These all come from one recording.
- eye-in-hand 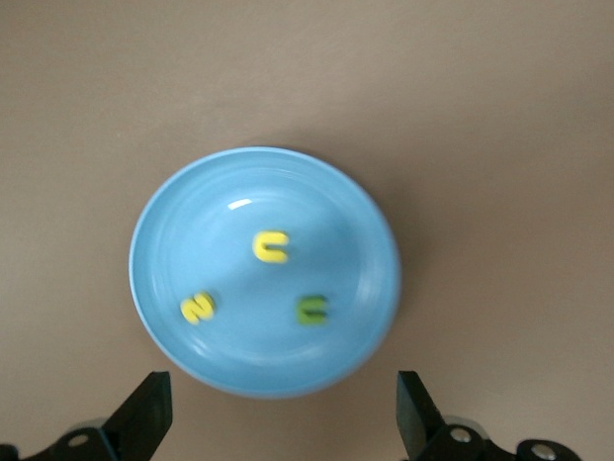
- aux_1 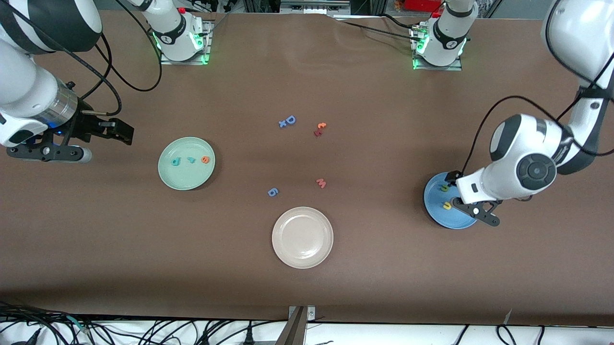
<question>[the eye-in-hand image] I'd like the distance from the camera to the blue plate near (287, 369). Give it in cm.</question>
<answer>Looks like 31.1 cm.</answer>
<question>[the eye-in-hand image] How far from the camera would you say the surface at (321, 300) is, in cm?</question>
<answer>About 30.0 cm from the camera.</answer>
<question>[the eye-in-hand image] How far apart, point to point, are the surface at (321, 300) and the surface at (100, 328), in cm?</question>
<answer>roughly 18.7 cm</answer>
